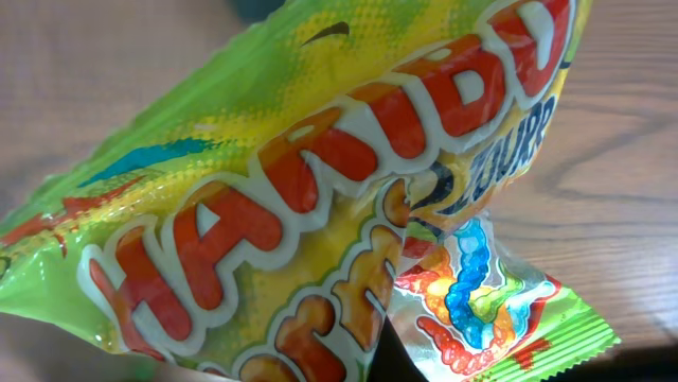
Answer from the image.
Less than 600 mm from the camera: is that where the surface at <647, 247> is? yes
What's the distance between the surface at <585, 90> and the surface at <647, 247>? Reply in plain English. About 140 mm.
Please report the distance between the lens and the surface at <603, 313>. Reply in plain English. Roughly 282 mm from the viewpoint.
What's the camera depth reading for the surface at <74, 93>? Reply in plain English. Close to 222 mm.
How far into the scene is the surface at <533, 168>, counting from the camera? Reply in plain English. The surface at <533, 168> sits about 257 mm away.
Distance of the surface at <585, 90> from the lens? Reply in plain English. Maybe 251 mm.
